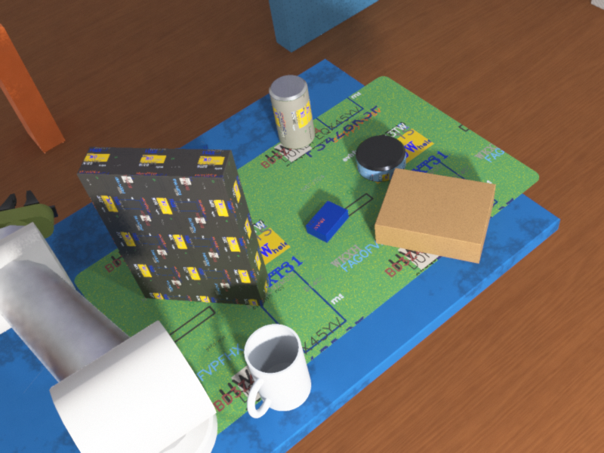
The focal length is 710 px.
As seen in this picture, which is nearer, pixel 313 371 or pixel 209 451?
pixel 209 451

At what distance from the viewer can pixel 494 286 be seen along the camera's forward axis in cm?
174.3

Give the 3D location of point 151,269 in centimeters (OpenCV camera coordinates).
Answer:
(-22.2, 6.3, 104.0)

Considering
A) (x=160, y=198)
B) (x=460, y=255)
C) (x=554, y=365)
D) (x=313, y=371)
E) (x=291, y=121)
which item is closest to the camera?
(x=160, y=198)

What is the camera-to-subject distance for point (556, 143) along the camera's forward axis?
6.594ft

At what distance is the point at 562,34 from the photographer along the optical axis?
2.304 metres

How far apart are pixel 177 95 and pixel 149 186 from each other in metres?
1.547

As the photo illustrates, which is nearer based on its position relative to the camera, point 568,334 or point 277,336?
point 277,336

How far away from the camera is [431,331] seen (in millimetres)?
1035

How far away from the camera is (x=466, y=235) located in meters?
1.048

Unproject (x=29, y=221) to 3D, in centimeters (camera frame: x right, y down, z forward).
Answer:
(-39.9, -0.7, 103.1)

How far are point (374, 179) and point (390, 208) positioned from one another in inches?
4.25

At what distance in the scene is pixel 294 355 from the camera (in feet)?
3.201

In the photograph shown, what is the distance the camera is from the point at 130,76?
2462mm

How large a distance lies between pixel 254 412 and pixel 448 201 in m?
0.442

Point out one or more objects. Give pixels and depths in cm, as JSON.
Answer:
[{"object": "box", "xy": [178, 222], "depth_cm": 93.6}, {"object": "mug", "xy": [274, 358], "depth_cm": 99.0}]

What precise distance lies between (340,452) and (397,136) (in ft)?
2.334

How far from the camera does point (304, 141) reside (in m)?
1.262
